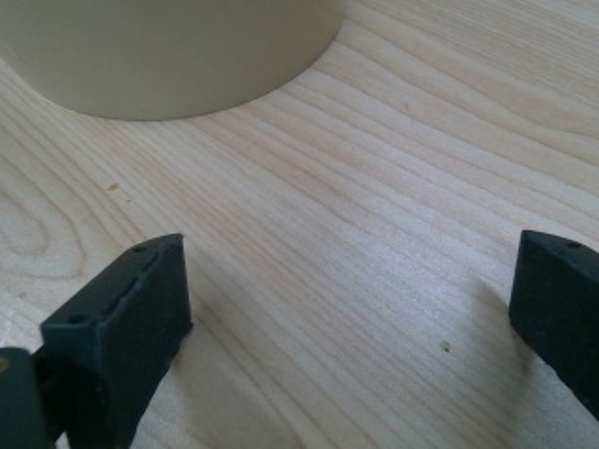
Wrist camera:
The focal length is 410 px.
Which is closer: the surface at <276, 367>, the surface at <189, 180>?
surface at <276, 367>
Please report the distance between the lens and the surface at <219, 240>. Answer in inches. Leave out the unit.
4.4
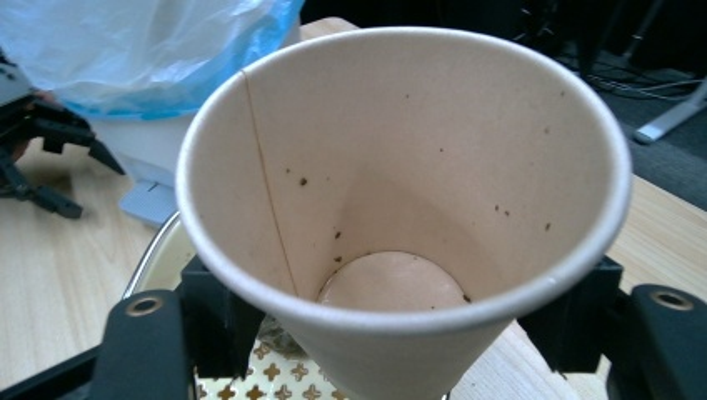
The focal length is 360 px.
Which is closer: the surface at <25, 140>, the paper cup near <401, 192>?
paper cup near <401, 192>
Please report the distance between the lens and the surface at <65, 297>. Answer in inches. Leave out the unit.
12.0
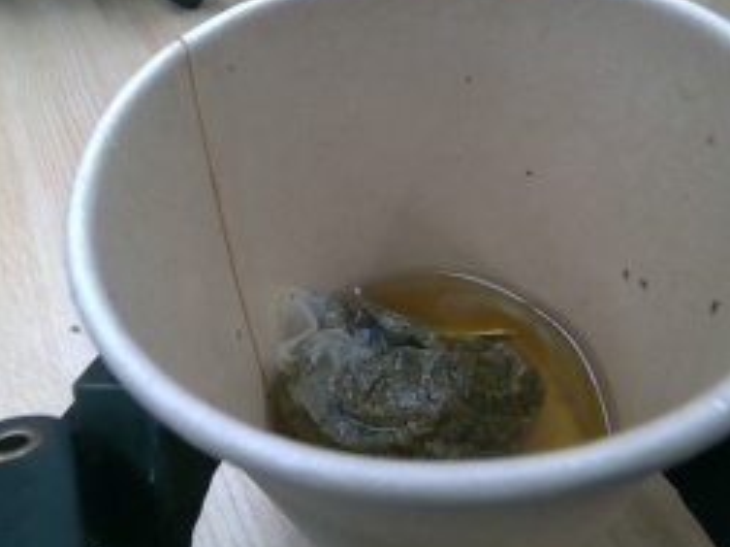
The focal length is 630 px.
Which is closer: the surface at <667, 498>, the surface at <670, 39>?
surface at <670, 39>
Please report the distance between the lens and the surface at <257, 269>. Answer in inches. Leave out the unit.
4.4
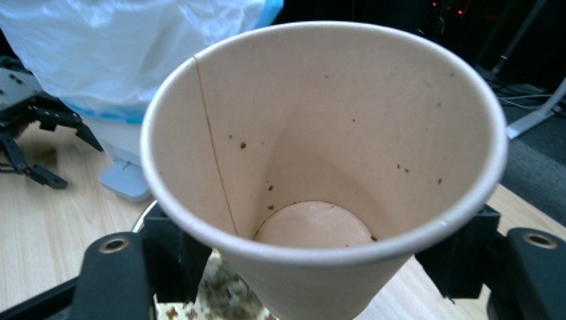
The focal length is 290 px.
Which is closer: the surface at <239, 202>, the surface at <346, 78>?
surface at <346, 78>
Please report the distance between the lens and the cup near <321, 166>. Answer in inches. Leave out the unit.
5.6
